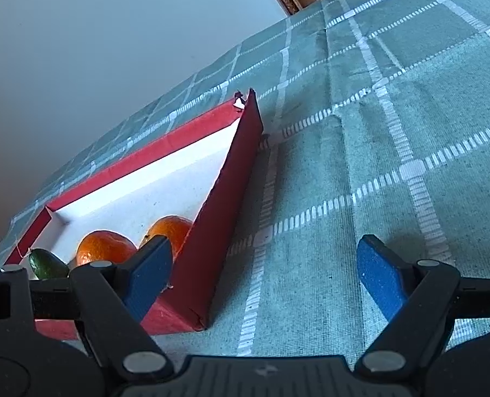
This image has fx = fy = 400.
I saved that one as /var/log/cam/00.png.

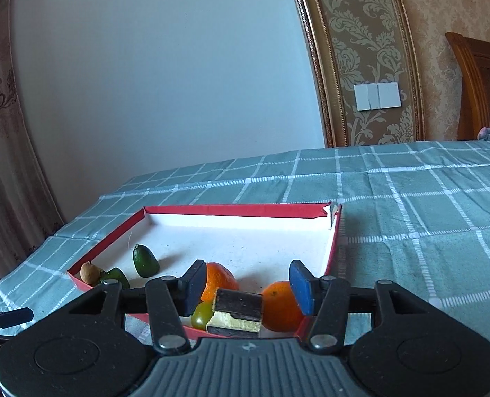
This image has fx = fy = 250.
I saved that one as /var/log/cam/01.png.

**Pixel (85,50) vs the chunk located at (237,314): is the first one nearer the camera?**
no

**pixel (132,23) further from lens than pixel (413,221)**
yes

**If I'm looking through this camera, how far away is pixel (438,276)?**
around 18.9 centimetres

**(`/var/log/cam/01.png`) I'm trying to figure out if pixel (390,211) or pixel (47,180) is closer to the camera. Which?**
pixel (390,211)

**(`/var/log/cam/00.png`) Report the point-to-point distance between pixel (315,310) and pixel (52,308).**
around 11.0 centimetres

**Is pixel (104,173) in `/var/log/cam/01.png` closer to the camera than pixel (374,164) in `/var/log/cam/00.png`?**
no

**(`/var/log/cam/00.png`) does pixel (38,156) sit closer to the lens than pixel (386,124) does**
no

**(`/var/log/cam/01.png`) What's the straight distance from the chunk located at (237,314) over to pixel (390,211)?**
around 25.8 centimetres

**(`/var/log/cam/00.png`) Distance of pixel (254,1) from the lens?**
around 82.2 centimetres

